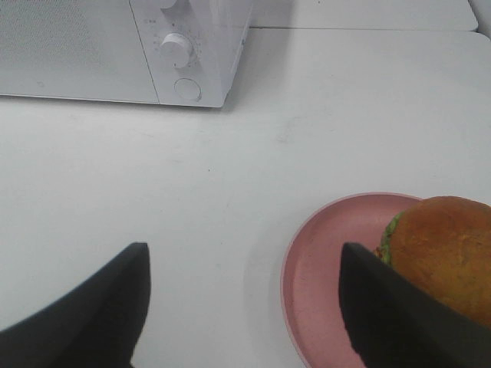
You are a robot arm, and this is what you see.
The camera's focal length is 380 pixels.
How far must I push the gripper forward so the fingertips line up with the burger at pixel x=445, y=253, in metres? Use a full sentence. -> The fingertips would come level with the burger at pixel x=445, y=253 after a forward move of 0.134 m.
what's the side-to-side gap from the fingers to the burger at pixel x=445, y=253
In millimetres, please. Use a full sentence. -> To line the gripper up with the burger at pixel x=445, y=253, it needs to move 147 mm to the right.
